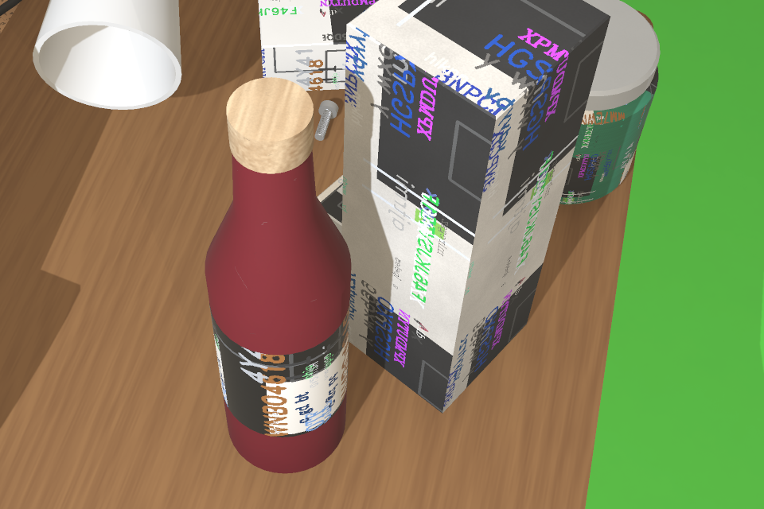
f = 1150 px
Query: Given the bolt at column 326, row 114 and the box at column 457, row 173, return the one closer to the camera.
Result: the box
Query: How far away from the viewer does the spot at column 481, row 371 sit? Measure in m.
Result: 0.601 meters
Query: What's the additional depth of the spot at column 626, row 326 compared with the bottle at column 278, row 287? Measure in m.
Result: 1.037 meters
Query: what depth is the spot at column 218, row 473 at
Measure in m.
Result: 0.564 meters
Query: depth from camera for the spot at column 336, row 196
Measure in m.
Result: 0.578 meters
